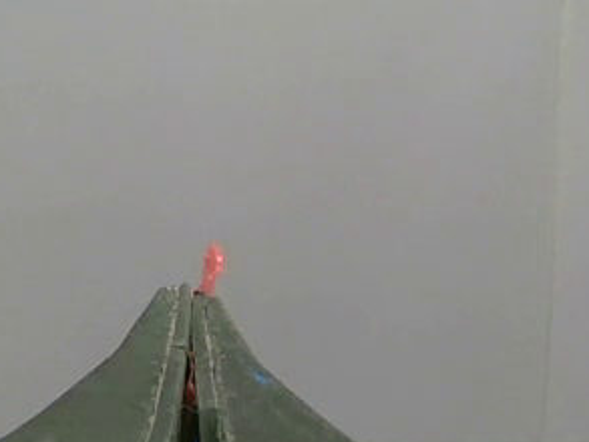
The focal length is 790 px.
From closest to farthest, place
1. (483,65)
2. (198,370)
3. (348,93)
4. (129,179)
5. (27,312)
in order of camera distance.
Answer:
1. (198,370)
2. (27,312)
3. (129,179)
4. (348,93)
5. (483,65)

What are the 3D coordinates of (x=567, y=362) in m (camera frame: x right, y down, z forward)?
(0.279, 0.146, 0.851)

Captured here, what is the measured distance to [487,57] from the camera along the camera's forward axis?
0.76 metres

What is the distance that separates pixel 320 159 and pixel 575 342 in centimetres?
35.6

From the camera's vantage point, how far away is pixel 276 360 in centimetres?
67.2

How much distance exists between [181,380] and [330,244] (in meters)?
0.59

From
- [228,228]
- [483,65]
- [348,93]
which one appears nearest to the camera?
[228,228]

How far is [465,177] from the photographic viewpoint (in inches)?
30.14

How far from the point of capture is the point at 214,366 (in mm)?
102

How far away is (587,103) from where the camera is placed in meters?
0.80

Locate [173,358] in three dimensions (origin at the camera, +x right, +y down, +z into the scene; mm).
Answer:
(-16, 19, 105)

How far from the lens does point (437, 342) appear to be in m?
0.77

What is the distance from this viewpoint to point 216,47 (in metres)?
0.61

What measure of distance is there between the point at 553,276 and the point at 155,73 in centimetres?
48.4

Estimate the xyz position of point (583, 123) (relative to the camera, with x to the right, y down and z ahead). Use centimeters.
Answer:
(28.1, -9.6, 80.7)

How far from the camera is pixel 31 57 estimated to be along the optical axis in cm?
53.8

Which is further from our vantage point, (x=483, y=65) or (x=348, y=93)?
(x=483, y=65)

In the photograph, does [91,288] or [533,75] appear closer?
[91,288]

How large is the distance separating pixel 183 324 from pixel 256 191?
0.53m

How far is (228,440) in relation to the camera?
78mm

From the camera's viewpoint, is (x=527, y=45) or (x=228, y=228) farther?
(x=527, y=45)

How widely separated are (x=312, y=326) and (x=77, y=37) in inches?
12.26

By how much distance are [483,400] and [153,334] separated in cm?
74.8
